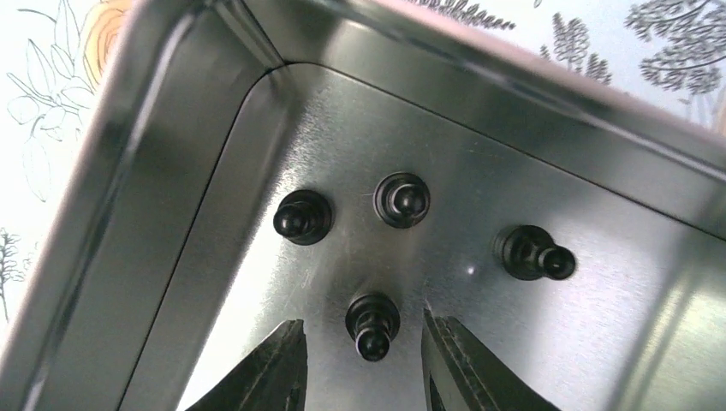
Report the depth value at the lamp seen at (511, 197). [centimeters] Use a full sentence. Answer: I can't answer that: there isn't a lamp in the photo.
